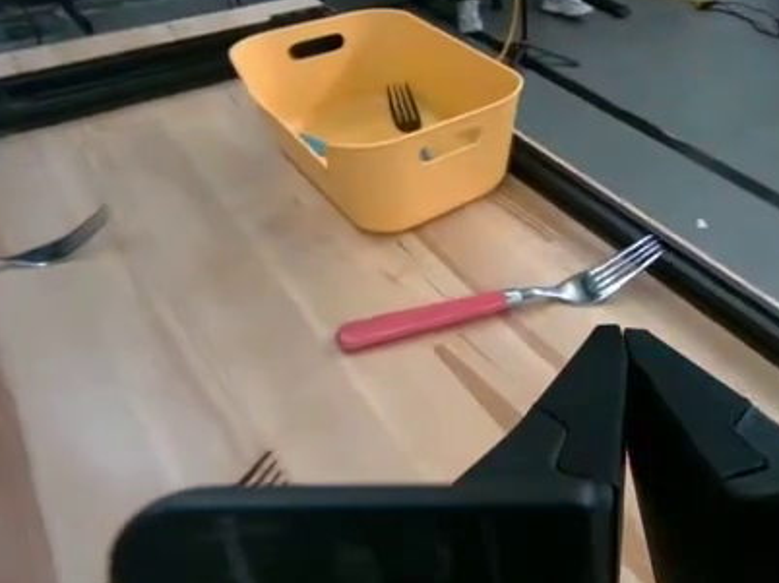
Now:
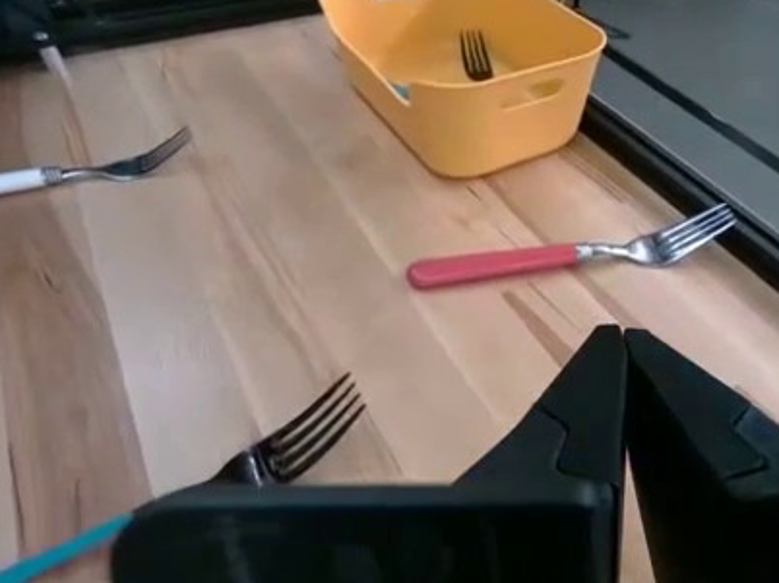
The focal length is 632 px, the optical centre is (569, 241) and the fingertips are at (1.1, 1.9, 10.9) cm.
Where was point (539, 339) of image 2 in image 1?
[472, 392]
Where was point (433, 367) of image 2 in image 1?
[362, 431]
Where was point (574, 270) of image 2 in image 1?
[505, 316]
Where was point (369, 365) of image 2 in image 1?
[295, 436]
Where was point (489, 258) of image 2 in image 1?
[419, 312]
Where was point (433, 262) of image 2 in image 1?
[362, 322]
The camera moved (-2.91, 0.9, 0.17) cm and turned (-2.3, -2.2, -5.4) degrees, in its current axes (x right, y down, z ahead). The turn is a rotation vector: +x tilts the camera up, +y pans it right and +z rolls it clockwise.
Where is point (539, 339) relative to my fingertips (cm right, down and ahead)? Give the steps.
Same point in image 1: (472, 392)
Lens distortion: small
Corrected for the turn = (472, 392) rotated by (2.3, 2.2, 5.4) degrees = (485, 356)
Shift in x = 485 − 539 = -54 px
Pixels from centre = 485 − 569 = -84 px
Depth = (focal length × move right − pixels from centre × move ahead) ÷ shift = (632 × (-2.91) − (-84) × 0.17) ÷ (-54) = (-1839.12 − (-14.28)) ÷ (-54) = -1824.84 ÷ (-54) = 33.8 cm
Right of the camera = (x − centre x) × depth ÷ focal length = (539 − 569) × 33.8 ÷ 632 = -1.6 cm
Down from the camera = (y − centre y) × depth ÷ focal length = (339 − 241) × 33.8 ÷ 632 = 5.2 cm
Offset = (right, down, depth) − fingertips = (-1.6, 5.2, 33.8) − (1.1, 1.9, 10.9) = (-2.7, 3.3, 22.9) cm
If I closed now, would that point be between the fingertips? no
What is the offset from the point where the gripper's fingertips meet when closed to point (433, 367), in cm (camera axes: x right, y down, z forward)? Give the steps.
Same point in image 1: (362, 431)
Lens distortion: small
Corrected for the turn = (362, 431) rotated by (2.3, 2.2, 5.4) degrees = (375, 383)
Shift in x = 375 − 433 = -58 px
Pixels from centre = 375 − 569 = -194 px
Depth = (focal length × move right − pixels from centre × move ahead) ÷ shift = (632 × (-2.91) − (-194) × 0.17) ÷ (-58) = (-1839.12 − (-32.98)) ÷ (-58) = -1806.14 ÷ (-58) = 31.1 cm
Right of the camera = (x − centre x) × depth ÷ focal length = (433 − 569) × 31.1 ÷ 632 = -6.7 cm
Down from the camera = (y − centre y) × depth ÷ focal length = (367 − 241) × 31.1 ÷ 632 = 6.2 cm
Offset = (right, down, depth) − fingertips = (-6.7, 6.2, 31.1) − (1.1, 1.9, 10.9) = (-7.8, 4.3, 20.2) cm
If I closed now, would that point be between the fingertips? no
